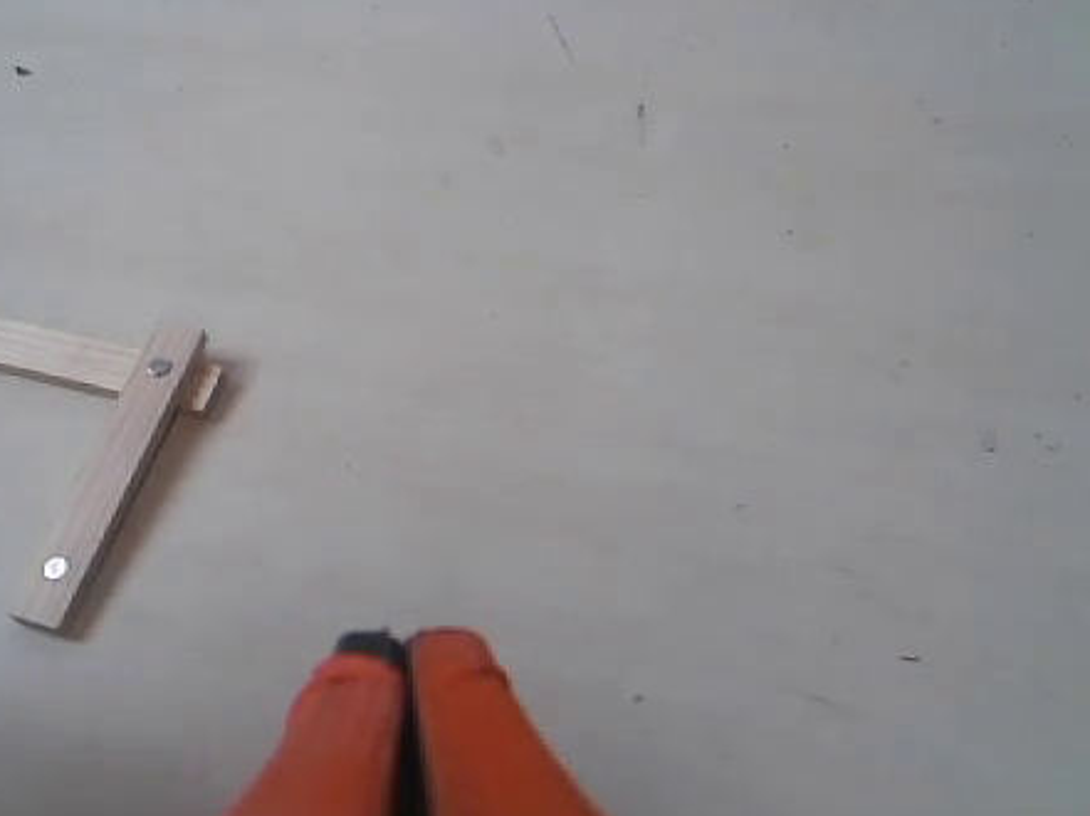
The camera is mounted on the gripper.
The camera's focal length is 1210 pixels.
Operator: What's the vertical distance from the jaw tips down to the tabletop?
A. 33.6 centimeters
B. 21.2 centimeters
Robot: B
